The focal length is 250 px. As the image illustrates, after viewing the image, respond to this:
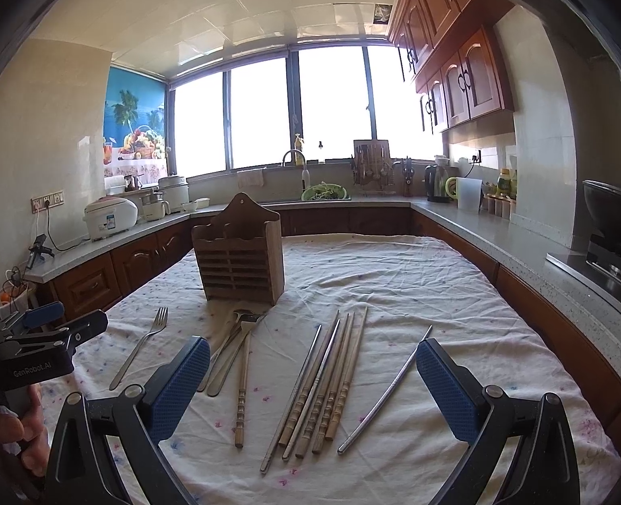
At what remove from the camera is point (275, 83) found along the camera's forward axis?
1.896 m

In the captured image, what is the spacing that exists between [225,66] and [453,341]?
2703mm

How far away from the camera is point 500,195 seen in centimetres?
98.1

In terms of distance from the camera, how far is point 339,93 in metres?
1.844

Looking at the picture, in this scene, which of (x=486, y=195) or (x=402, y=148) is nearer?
(x=486, y=195)

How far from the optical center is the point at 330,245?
0.694 metres

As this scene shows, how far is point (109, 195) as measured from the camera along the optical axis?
1315mm

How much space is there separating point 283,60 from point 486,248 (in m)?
2.321

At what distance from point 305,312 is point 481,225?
0.689 meters

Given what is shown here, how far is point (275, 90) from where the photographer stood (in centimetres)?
191.4

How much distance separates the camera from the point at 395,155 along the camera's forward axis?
190.3 cm

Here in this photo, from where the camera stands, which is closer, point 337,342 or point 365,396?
point 365,396

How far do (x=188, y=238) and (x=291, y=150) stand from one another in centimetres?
95.2

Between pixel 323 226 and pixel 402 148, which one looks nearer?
pixel 323 226

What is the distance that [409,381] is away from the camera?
0.221m

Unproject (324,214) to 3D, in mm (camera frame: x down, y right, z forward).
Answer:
(-219, 84, 1431)

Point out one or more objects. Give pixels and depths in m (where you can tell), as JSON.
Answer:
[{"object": "sink", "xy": [327, 193]}, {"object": "brown wooden utensil holder", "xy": [240, 258], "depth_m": 0.393}, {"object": "stove", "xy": [593, 275]}, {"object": "kettle", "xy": [435, 183], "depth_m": 1.310}, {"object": "lone steel fork", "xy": [139, 347], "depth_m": 0.283}]

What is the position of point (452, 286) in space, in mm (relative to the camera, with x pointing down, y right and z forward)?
(62, 268, 409)
